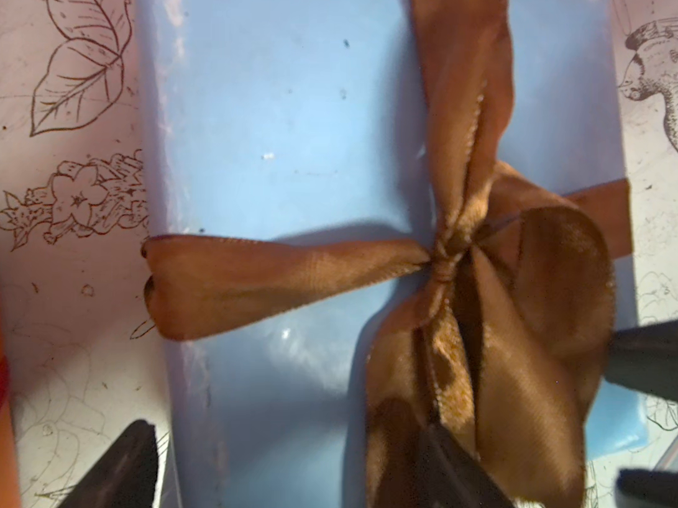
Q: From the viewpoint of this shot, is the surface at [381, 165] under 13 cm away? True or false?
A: true
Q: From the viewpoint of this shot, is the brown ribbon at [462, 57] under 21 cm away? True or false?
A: true
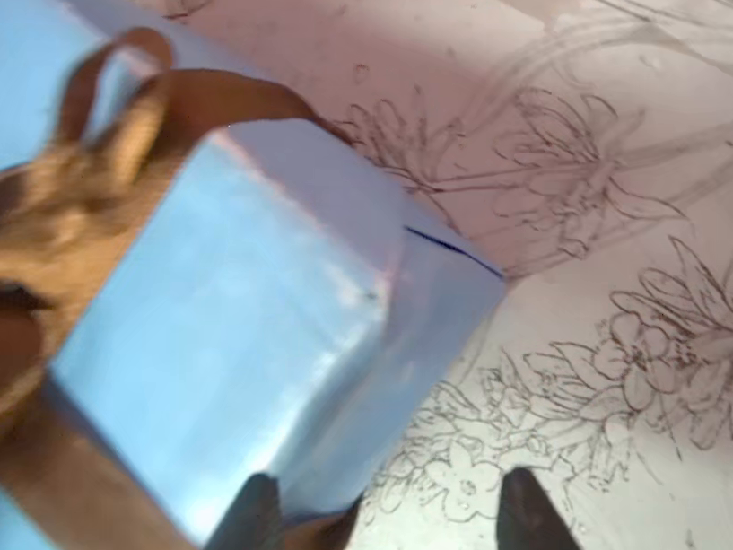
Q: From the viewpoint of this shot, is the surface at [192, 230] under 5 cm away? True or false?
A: false
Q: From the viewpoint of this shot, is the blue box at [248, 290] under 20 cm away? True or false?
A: true
